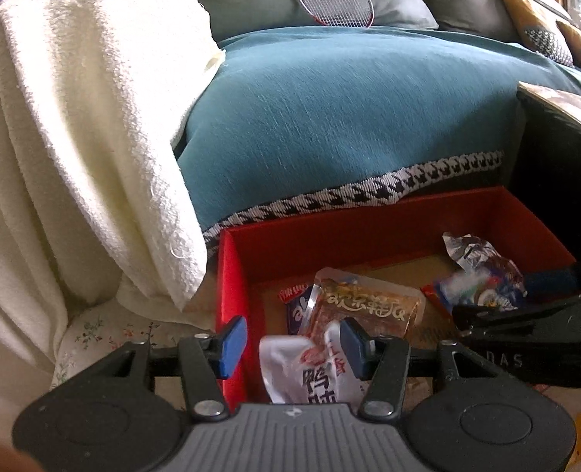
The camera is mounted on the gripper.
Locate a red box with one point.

(368, 234)

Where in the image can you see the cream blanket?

(78, 141)

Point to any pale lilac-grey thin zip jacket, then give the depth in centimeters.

I don't see the pale lilac-grey thin zip jacket anywhere in the frame.

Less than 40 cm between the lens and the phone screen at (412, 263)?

I can't answer that: there isn't a phone screen in the photo.

